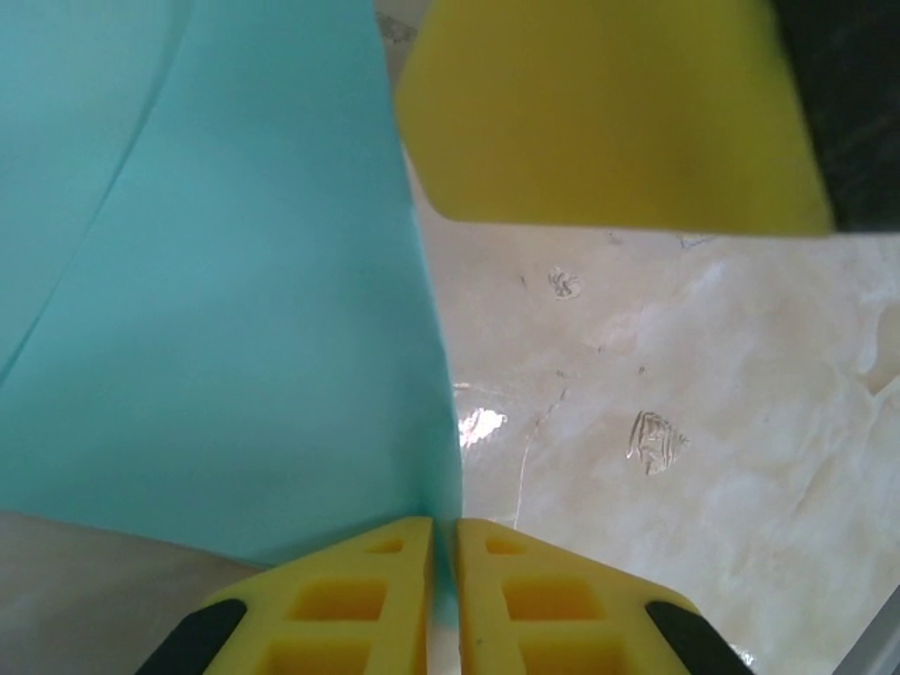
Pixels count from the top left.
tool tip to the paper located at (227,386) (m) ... 0.04
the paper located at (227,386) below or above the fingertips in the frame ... above
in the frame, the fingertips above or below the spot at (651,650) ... above
